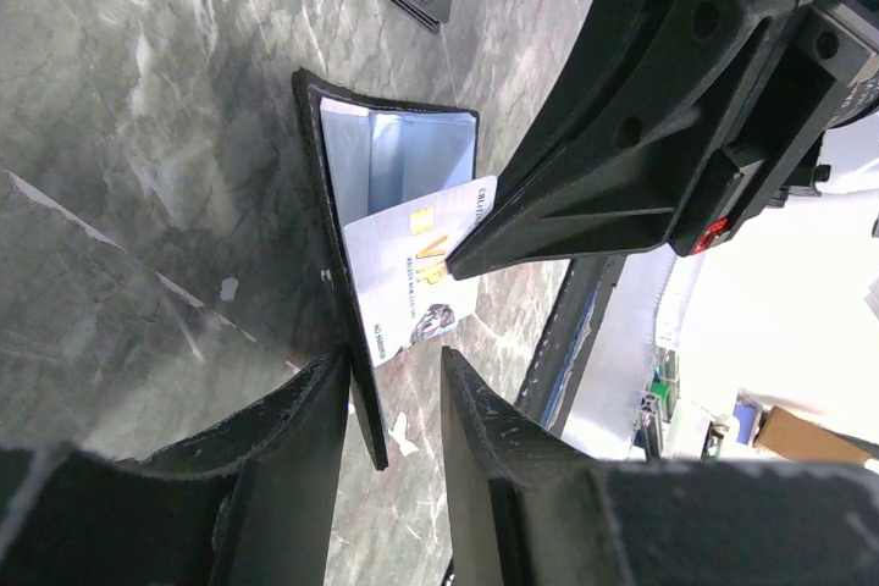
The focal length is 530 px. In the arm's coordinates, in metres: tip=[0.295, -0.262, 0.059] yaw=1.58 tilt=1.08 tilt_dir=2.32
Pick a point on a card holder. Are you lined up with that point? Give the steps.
Card holder: at (386, 147)
Going straight down, the gripper lands at: (276, 325)
Gap right in the image: about 0.048 m
Gap up in the image: about 0.060 m
Image right, in the arm's axes = (cos(yaw), sin(yaw)) = (cos(1.58), sin(1.58)) = (-0.009, 1.000)
Image up, in the arm's axes = (-sin(yaw), cos(yaw)) = (-1.000, -0.009)
Move = gap right * image right + gap up * image up = 0.048 * (-0.009, 1.000) + 0.060 * (-1.000, -0.009) = (-0.060, 0.047) m
Goal = tip + move = (0.295, -0.262) + (-0.060, 0.047) = (0.235, -0.215) m
Length of the move = sqrt((-0.060)^2 + 0.047^2) = 0.076 m
Lined up (within 0.02 m)? 0.076 >= 0.02, so no
